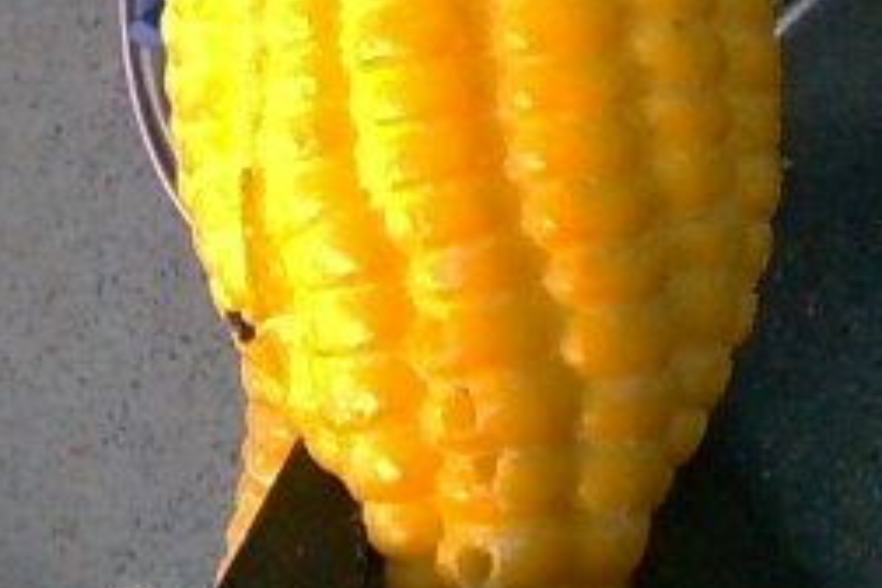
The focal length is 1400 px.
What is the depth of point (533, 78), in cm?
8.0
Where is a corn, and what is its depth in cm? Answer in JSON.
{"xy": [474, 61], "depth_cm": 8.1}
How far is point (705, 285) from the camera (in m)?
0.082
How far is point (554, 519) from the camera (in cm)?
7.7
